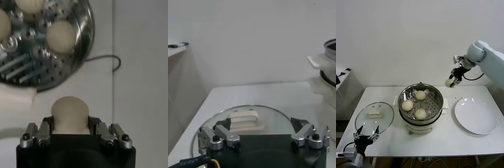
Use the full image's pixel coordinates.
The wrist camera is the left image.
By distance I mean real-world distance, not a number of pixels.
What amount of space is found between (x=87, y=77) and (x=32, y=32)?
259 mm

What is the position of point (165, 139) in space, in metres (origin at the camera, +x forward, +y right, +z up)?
(0.628, 0.312, -0.216)

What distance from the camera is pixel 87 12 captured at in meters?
0.350

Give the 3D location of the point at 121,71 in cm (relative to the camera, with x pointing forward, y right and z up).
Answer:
(61.4, 14.2, 4.9)

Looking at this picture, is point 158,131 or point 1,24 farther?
point 158,131

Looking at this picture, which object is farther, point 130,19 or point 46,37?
point 130,19

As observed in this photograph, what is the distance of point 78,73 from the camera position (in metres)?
0.546

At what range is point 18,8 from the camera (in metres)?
0.360

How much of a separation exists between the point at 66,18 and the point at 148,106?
45.8 centimetres

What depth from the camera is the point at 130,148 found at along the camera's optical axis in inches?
5.96

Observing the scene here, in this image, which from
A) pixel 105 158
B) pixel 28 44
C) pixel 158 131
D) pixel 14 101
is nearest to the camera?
pixel 105 158

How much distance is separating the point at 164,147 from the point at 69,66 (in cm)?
50.7

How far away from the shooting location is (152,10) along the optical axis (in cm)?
73.7

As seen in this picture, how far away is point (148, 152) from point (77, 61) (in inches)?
18.25

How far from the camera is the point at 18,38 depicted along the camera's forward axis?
34.8cm

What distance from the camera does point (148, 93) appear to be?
2.105 feet

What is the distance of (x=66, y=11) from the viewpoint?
411mm

